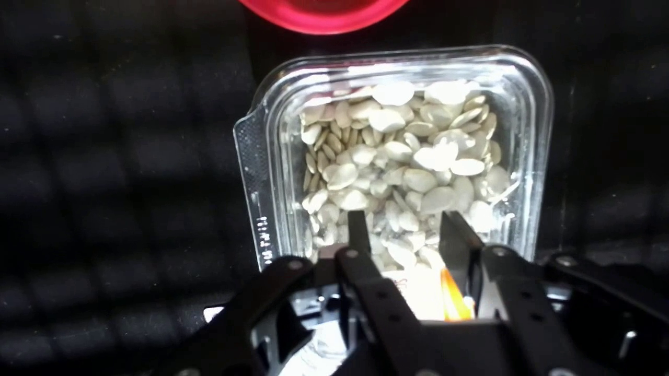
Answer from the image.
Which is nearer to the camera, would you say: the point at 419,280 or the point at 221,266? Tell me briefly.
=> The point at 419,280 is nearer.
I want to know how far the point at 237,71 is from the point at 515,211. Tell me briefly.
=> ~17.9 cm
So how far is the point at 221,266 from the point at 203,137? Tell me briefly.
=> They're about 9.7 cm apart.
What's the camera depth reading for the point at 515,211? Tell me briefly.
=> That's 20.7 cm.
Length of the straight line joining the point at 199,284 and the point at 419,280? Tell me briefly.
=> It's about 16.6 cm.
Judging by depth only, is the point at 199,284 nearer to the viewer than the point at 237,71?
=> Nope
Depth estimate for the point at 253,195, please. Tell me briefly.
=> Maybe 19.8 cm.
From the camera, how far is the point at 203,137? Tell me briefly.
=> About 24.8 cm.
